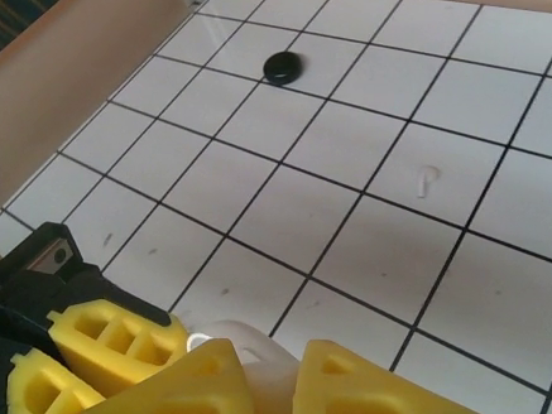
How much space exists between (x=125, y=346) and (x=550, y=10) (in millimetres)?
595

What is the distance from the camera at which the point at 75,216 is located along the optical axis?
0.576 metres

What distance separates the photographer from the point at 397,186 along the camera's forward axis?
47.9cm

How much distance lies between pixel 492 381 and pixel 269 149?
1.022 ft

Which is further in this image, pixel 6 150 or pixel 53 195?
pixel 6 150

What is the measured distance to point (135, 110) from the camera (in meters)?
0.660

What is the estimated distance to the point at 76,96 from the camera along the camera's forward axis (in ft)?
2.409

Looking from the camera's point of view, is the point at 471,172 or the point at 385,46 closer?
the point at 471,172

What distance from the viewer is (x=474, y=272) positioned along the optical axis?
0.412 metres

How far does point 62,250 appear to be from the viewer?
200 millimetres

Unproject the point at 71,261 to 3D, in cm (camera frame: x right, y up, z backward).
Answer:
(-8.5, -2.3, -20.5)

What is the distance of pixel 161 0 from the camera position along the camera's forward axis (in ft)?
2.641

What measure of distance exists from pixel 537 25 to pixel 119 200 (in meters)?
0.507

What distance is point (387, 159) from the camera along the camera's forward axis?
500 mm

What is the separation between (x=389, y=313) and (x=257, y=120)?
28.0cm

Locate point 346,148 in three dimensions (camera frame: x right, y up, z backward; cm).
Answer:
(7.4, 6.2, -52.3)

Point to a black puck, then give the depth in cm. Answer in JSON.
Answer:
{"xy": [284, 70], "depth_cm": 59.9}

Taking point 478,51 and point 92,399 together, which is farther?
point 478,51
